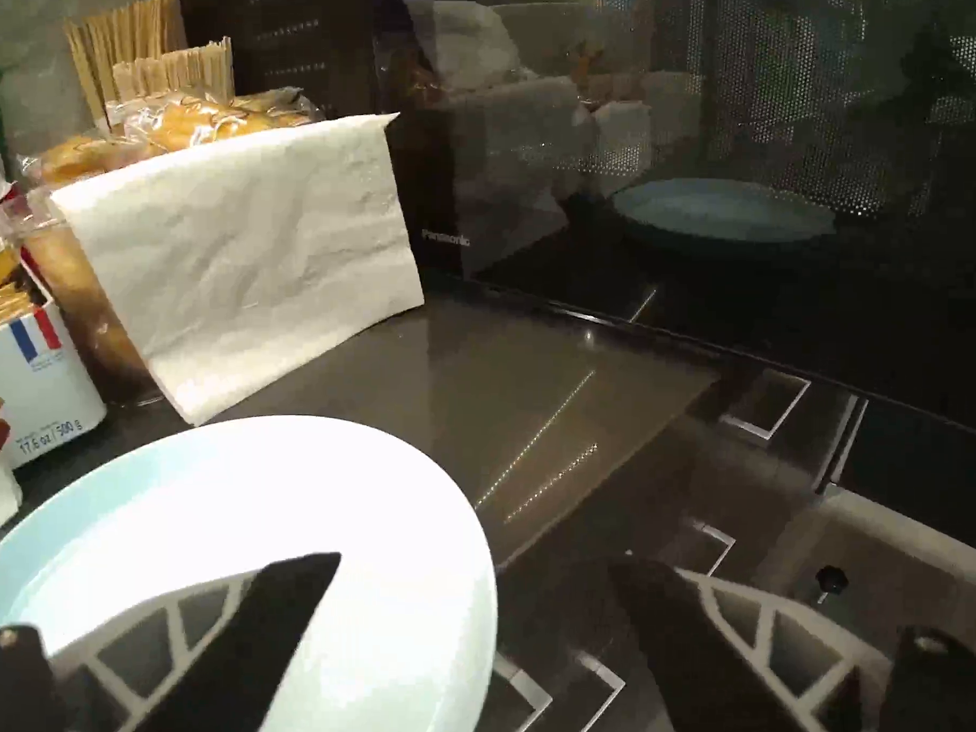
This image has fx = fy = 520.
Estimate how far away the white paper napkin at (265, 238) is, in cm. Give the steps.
True size ≈ 12.3 cm
Opposite edges: (214, 143), (326, 350)
Apparent size = √((326 - 214)² + (350 - 143)²) = 235 px
Depth = focal length · true size / apparent size = 520 · 12.3 / 235 = 27.2 cm
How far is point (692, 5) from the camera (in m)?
0.18
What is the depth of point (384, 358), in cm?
29.6
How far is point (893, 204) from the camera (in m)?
0.18
